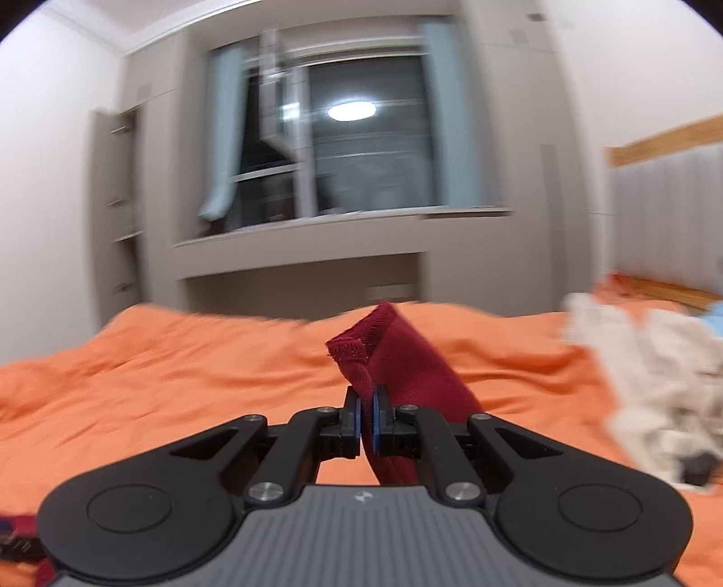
Nearer to camera: point <359, 227>, or point <449, 135>?
Options: point <449, 135> | point <359, 227>
point <359, 227>
How much distance separates the camera from point <194, 148>?
Options: 92 cm | 180 cm
180 cm
Compute the depth of point <86, 224> in camera coordinates.
Options: 290 cm | 146 cm
146 cm
Point <178, 228> — depth?
Options: 102 cm | 171 cm
171 cm
How far is point <526, 185> from me, looking through this camera?
Options: 82 cm | 152 cm
152 cm
What's the distance to point <474, 285> from the camera position?
Options: 81 cm | 165 cm | 116 cm | 235 cm
165 cm
What's the as-the-crow-flies distance from point <474, 285> to point <86, 224>?
Options: 897 cm | 454 cm | 1772 cm | 230 cm
230 cm
Now find how far point <449, 135> is from point <194, 148>.
Options: 168 cm | 245 cm
168 cm
